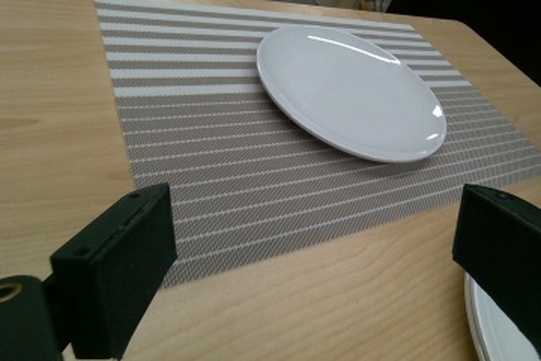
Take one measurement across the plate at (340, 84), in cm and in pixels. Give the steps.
True size: about 19.7 cm
Edges: (260, 42), (440, 145)
Size in the image = sqrt((440 - 260)^2 + (145 - 42)^2) = 207 px
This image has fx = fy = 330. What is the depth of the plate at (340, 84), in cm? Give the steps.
Depth = focal length * true size / size in the image = 330 * 19.7 / 207 = 31.4 cm
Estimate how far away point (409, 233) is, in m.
0.250
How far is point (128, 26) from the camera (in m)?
0.299
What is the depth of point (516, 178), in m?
0.344
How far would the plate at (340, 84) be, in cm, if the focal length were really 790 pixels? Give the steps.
Depth = focal length * true size / size in the image = 790 * 19.7 / 207 = 75.2 cm
